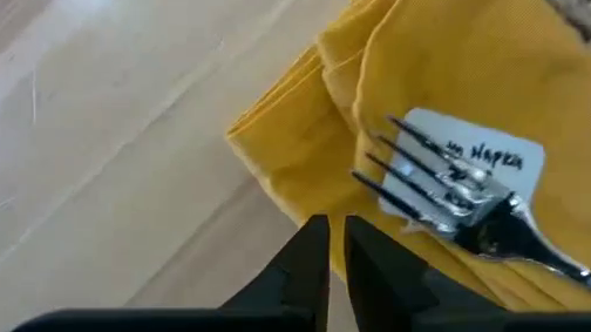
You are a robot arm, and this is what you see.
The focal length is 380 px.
* **depth at the fork at pixel (457, 189):** 11.3 centimeters
